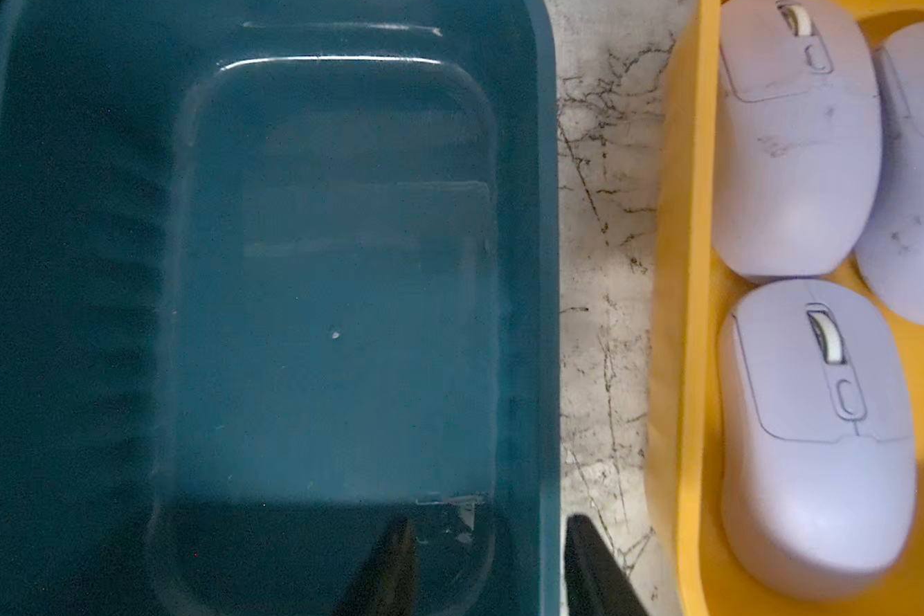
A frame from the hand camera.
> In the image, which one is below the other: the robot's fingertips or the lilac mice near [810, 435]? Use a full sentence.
The robot's fingertips appear below the lilac mice near [810, 435] in the image.
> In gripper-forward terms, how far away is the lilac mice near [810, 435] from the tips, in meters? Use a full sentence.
Along the tool axis, the lilac mice near [810, 435] sits beyond the tool tip by 0.055 meters.
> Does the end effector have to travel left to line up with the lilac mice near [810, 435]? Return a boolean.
False
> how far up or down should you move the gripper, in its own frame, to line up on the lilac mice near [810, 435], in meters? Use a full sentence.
For the arm to point straight at the lilac mice near [810, 435], its up/down shift in the tool frame is 0.021 meters down.
